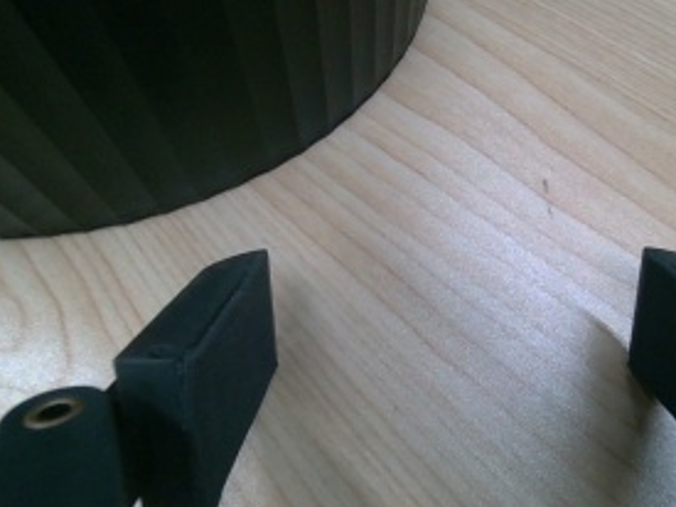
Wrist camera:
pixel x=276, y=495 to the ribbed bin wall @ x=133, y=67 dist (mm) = 73
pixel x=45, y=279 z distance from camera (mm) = 122
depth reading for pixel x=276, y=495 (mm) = 96
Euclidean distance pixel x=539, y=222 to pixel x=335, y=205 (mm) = 47
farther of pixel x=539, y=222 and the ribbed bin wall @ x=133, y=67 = pixel x=539, y=222
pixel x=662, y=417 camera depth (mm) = 93
